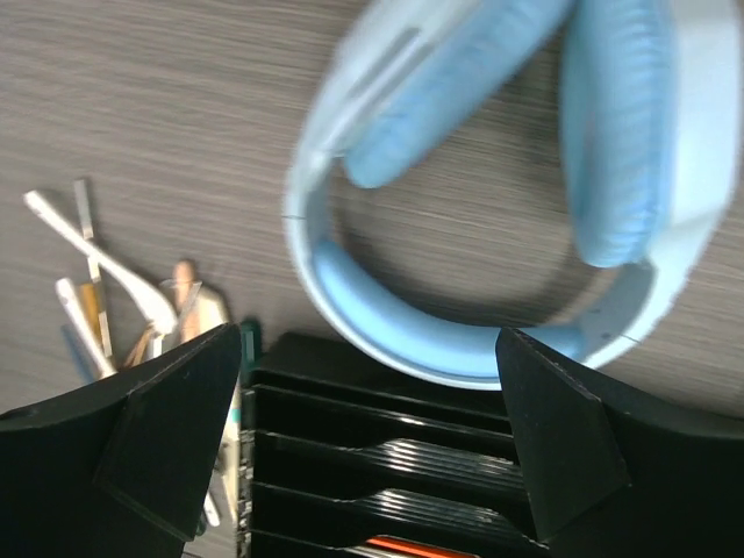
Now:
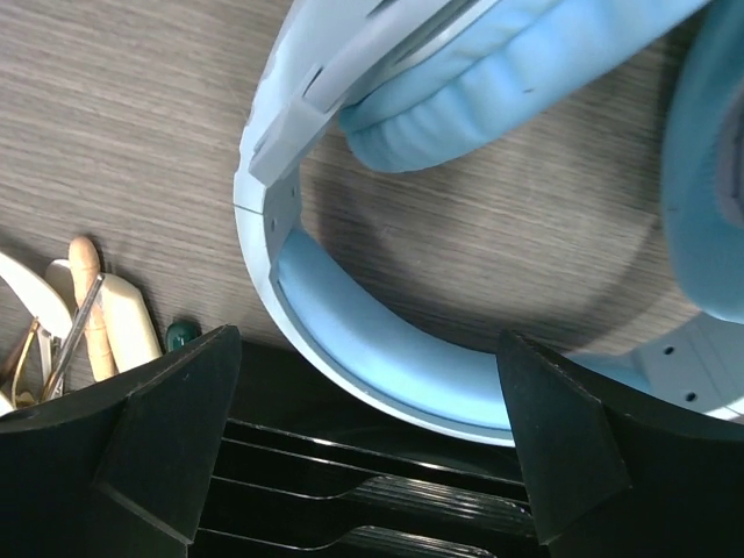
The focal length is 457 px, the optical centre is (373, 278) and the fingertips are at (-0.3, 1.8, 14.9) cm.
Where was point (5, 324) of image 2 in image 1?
[129, 330]
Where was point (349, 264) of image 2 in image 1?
[366, 266]
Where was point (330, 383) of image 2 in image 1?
[364, 354]
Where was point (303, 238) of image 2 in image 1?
[332, 245]
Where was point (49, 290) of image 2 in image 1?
[161, 297]
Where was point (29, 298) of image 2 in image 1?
[147, 307]
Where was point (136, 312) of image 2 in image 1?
[218, 314]
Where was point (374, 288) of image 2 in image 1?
[387, 284]
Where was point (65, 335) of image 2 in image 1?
[170, 332]
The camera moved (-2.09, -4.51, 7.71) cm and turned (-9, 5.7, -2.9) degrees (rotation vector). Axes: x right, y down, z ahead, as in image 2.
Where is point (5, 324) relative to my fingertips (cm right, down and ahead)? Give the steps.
Match in image 1: (129, 330)
Lens distortion: small
Without the rotation = (129, 330) rotated by (9, -5.7, 2.9) degrees = (67, 245)
Disparity in y = 245 - 324 = -79 px
Pixels from centre = 245 - 278 = -33 px
Depth = (focal length · move down - pixels from centre · move ahead) / disparity = (457 · (-4.51) - (-33) · 7.71) / (-79) = (-2061.07 - (-254.43)) / (-79) = -1806.64 / (-79) = 22.9 cm
Right of the camera ≈ -18.7 cm
Down from the camera ≈ 2.4 cm
From the fingertips = (right, down, depth) - fingertips = (-18.7, 2.4, 22.9) - (-0.3, 1.8, 14.9) = (-18.4, 0.6, 8.0) cm
Between the fingers? no
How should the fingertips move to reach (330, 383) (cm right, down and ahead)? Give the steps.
Match in image 1: (364, 354)
Lens distortion: small
Without the rotation = (364, 354) rotated by (9, -5.7, 2.9) degrees = (317, 280)
Disparity in y = 280 - 383 = -103 px
Pixels from centre = 280 - 278 = 2 px
Depth = (focal length · move down - pixels from centre · move ahead) / disparity = (457 · (-4.51) - 2 · 7.71) / (-103) = (-2061.07 - 15.42) / (-103) = -2076.49 / (-103) = 20.2 cm
Right of the camera = (x - centre x) · depth / focal length = (330 - 373) · 20.2 / 457 = -1.9 cm
Down from the camera = (y - centre y) · depth / focal length = (383 - 278) · 20.2 / 457 = 4.6 cm
From the fingertips = (right, down, depth) - fingertips = (-1.9, 4.6, 20.2) - (-0.3, 1.8, 14.9) = (-1.6, 2.8, 5.3) cm
Between the fingers? no
